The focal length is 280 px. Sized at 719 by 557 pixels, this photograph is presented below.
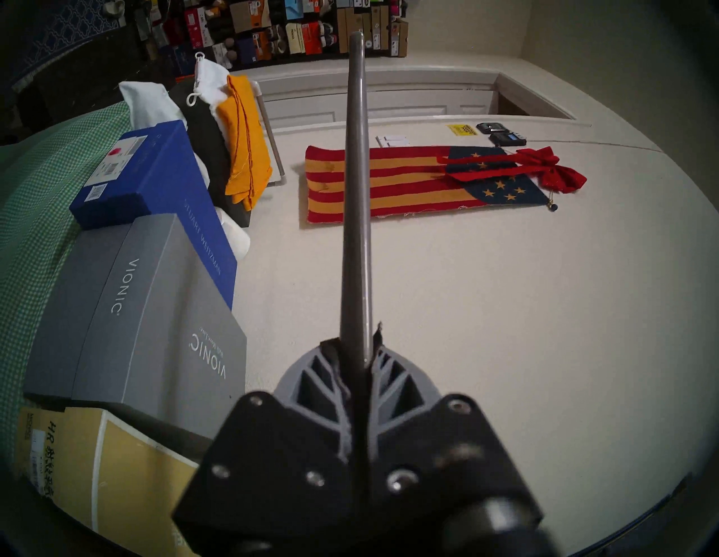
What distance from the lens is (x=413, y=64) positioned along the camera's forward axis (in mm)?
1706

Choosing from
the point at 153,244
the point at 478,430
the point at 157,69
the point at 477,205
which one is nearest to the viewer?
the point at 478,430

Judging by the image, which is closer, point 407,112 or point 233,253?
point 233,253

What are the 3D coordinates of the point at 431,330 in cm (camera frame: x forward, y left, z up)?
(52.3, -14.7, -11.3)

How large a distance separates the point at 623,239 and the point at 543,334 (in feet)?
1.647

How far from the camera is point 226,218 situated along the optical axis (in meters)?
0.530

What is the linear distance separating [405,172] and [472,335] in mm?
556

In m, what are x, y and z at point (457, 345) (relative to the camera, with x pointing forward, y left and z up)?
(0.502, -0.192, -0.137)

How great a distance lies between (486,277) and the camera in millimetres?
602

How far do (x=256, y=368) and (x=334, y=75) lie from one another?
181.9 cm

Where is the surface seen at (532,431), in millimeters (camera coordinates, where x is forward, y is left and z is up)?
(401, -294, -264)

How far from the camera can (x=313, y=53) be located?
173.9 centimetres

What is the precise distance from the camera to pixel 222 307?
362mm

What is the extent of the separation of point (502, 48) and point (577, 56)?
27.71 inches

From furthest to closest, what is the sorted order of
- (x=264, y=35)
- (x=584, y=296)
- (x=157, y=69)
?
(x=264, y=35)
(x=157, y=69)
(x=584, y=296)

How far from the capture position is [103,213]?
23.0 centimetres

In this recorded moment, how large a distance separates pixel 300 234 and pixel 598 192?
1006 millimetres

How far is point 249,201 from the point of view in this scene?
1.977 feet

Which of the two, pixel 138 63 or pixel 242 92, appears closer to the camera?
pixel 242 92

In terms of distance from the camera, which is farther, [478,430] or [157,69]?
[157,69]

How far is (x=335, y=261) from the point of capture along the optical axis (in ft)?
2.083

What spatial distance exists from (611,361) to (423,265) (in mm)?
443

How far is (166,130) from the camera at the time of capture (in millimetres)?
302
